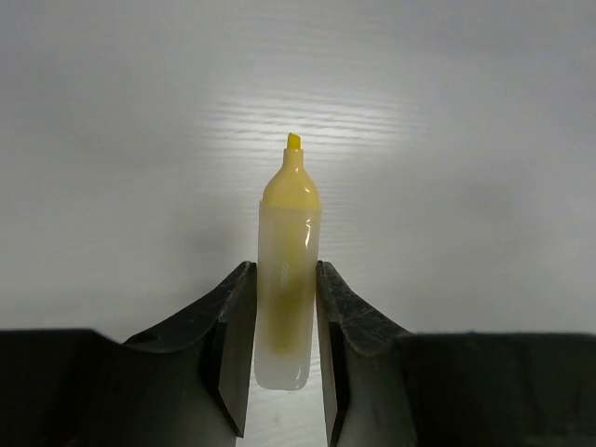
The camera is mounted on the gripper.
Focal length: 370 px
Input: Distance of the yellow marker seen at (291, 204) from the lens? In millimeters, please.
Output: Depth: 130 millimeters.
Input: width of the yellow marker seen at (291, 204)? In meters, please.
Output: It's about 0.021 meters across.
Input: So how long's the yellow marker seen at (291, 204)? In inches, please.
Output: It's 4.0 inches long.
